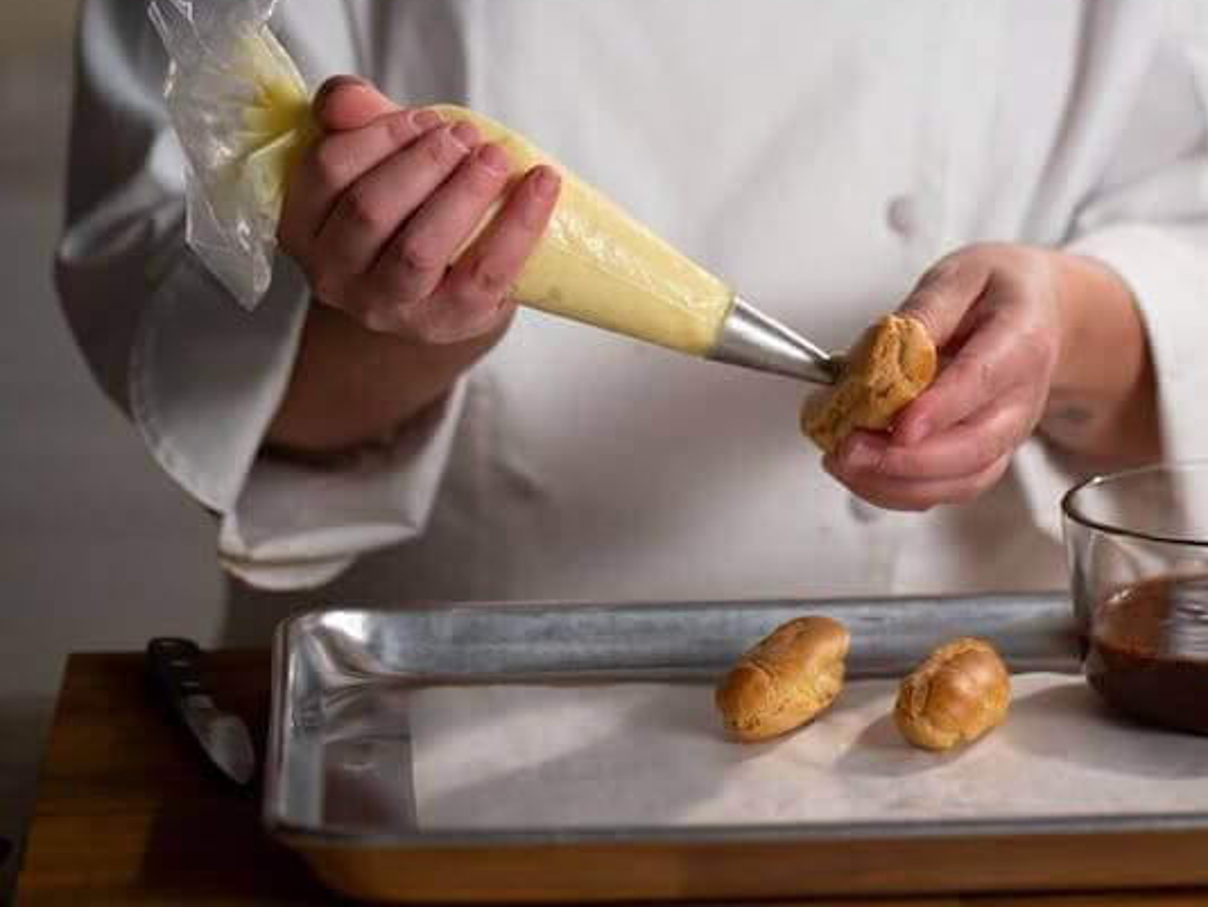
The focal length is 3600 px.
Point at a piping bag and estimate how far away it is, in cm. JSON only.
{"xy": [564, 268], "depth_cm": 120.6}
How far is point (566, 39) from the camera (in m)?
1.517
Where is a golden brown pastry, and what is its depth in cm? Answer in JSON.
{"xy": [872, 381], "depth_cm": 126.1}
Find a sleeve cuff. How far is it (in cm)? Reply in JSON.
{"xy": [227, 426], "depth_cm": 142.3}
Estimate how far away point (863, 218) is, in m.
1.559
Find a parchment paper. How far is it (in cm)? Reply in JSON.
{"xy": [908, 783], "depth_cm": 118.3}
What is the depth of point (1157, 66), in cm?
162.4
